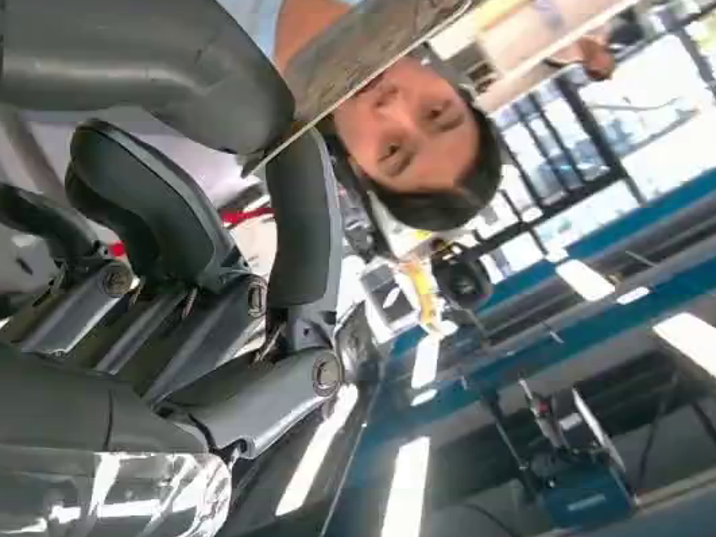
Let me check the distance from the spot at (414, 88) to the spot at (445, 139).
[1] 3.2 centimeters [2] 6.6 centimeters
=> 2
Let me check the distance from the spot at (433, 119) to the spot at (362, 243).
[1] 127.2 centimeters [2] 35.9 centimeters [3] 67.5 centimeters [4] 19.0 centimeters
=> 1
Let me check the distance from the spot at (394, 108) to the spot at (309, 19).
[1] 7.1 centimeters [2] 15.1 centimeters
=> 2
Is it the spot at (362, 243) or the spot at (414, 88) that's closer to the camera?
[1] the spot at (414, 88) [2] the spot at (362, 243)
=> 1
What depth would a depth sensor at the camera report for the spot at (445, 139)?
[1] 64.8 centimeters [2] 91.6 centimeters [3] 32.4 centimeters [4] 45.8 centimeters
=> 1
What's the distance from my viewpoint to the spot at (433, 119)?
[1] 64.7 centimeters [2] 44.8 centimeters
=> 1
